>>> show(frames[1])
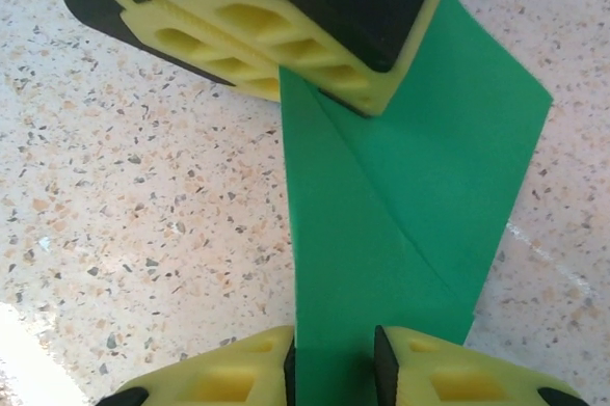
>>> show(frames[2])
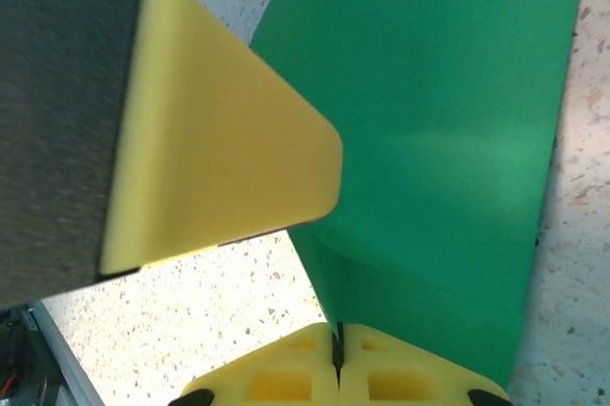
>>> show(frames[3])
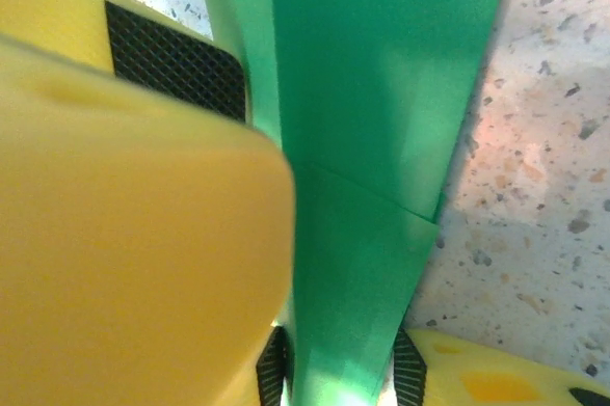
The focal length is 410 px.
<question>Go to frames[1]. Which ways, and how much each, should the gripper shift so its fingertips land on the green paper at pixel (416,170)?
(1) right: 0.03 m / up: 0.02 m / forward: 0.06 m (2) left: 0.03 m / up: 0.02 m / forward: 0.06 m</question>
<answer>1</answer>
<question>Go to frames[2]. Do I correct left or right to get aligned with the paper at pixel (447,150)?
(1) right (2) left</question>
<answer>1</answer>
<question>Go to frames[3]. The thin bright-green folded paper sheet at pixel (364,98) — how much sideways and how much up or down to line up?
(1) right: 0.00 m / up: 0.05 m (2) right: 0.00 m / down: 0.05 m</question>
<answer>1</answer>
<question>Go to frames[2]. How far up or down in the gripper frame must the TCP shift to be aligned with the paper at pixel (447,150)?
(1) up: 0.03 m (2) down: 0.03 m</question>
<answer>1</answer>
